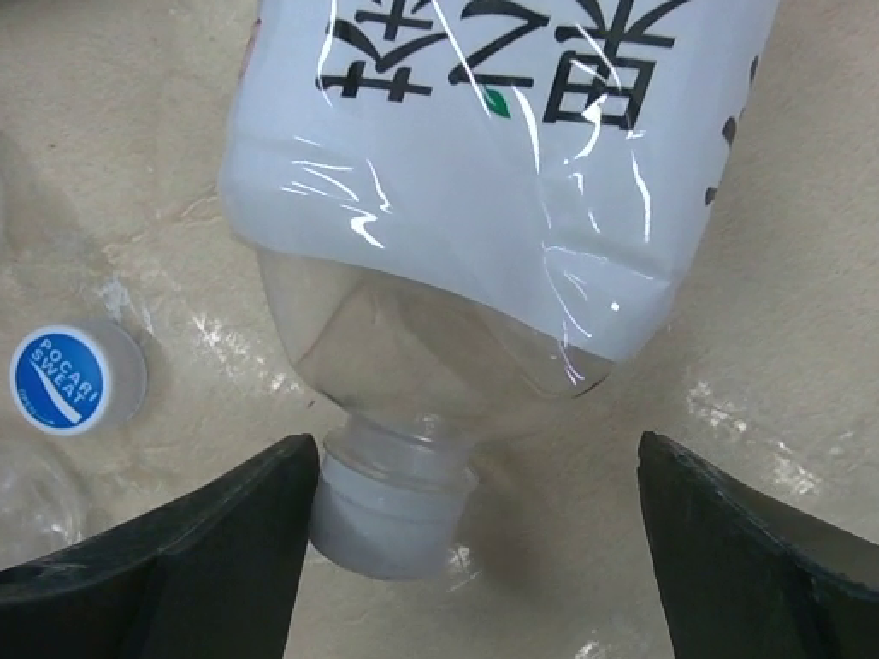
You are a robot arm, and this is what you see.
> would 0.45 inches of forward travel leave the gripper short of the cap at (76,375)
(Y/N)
Y.
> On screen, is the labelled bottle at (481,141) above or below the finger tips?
Above.
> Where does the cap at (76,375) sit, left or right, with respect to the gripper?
Left.
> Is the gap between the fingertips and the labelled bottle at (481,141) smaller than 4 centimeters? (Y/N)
N.
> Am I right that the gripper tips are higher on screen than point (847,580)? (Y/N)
Y.
